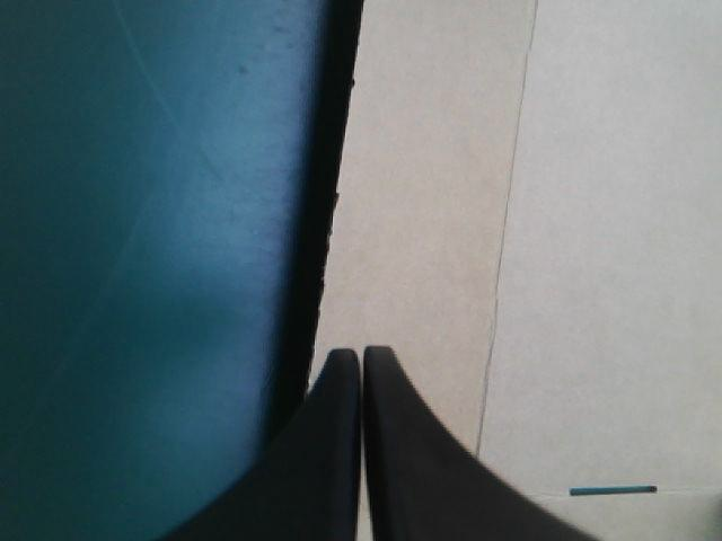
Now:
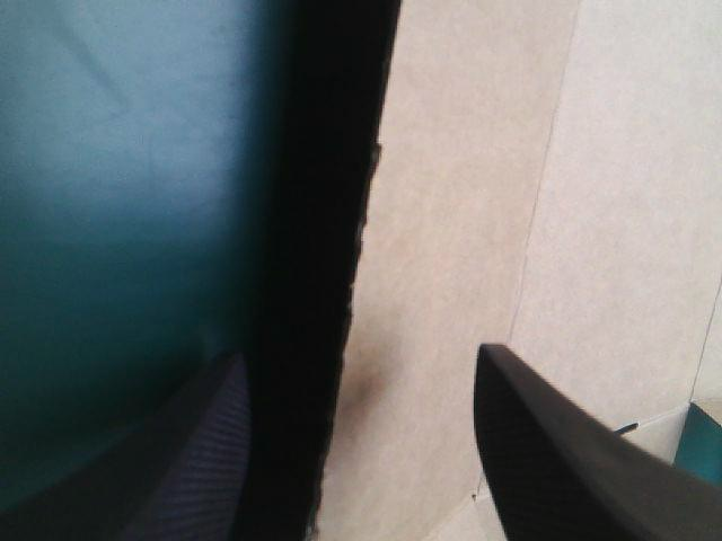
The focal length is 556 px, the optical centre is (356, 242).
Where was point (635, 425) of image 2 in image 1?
[654, 488]
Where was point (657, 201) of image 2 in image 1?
[636, 275]
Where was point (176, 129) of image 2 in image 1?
[242, 192]
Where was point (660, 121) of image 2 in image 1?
[624, 210]
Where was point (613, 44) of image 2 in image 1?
[560, 153]
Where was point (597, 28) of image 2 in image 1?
[543, 142]
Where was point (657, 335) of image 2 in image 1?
[664, 400]
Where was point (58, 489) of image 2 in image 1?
on the gripper
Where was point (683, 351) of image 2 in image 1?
[705, 425]
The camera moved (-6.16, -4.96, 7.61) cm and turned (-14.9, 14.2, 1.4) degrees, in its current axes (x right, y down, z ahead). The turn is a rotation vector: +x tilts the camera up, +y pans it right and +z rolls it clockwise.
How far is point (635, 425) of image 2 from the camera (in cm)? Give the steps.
Same point in image 1: (654, 488)
Lens distortion: small
Without the rotation = (654, 488) rotated by (14.9, -14.2, -1.4) degrees = (484, 311)
Parallax in x = 484 − 635 = -151 px
Pixels from centre = 484 − 356 = 128 px
Depth = (focal length × move right − pixels from centre × move ahead) ÷ parallax = (556 × (-6.16) − 128 × 7.61) ÷ (-151) = (-3424.96 − 974.08) ÷ (-151) = -4399.04 ÷ (-151) = 29.1 cm
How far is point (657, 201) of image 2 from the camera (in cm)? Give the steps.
Same point in image 1: (636, 275)
Lens distortion: small
Without the rotation = (636, 275) rotated by (14.9, -14.2, -1.4) degrees = (482, 127)
Parallax in x = 482 − 657 = -175 px
Pixels from centre = 482 − 356 = 126 px
Depth = (focal length × move right − pixels from centre × move ahead) ÷ parallax = (556 × (-6.16) − 126 × 7.61) ÷ (-175) = (-3424.96 − 958.86) ÷ (-175) = -4383.82 ÷ (-175) = 25.1 cm
